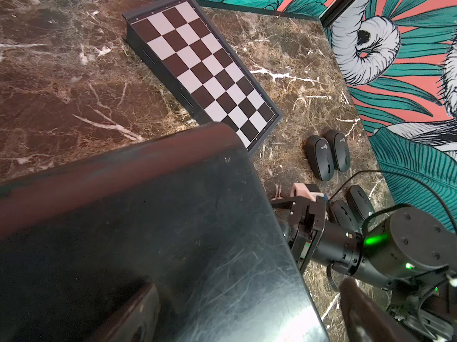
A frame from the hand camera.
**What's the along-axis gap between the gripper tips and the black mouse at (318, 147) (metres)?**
about 0.343 m

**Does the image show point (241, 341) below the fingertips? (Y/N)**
Y

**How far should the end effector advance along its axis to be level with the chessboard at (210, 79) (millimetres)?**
about 290 mm

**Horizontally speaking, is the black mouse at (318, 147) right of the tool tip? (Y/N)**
Y

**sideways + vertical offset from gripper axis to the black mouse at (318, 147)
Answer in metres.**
right: 0.145 m / down: 0.055 m

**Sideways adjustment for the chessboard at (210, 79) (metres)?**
left: 0.057 m

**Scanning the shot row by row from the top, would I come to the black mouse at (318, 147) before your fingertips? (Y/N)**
Y

